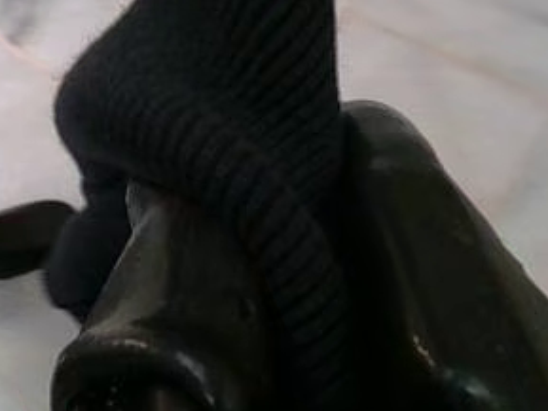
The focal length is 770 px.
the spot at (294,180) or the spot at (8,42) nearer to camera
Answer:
The spot at (294,180).
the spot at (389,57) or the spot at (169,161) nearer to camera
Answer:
The spot at (169,161).
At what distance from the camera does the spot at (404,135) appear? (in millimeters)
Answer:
Approx. 81 millimeters.
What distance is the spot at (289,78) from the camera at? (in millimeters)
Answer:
Approx. 68 millimeters.
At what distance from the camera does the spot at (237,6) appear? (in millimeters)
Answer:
Approx. 67 millimeters.
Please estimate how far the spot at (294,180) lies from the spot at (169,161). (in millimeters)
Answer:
Approx. 12 millimeters.
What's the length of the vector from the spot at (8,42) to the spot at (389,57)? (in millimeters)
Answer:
Approx. 436 millimeters.
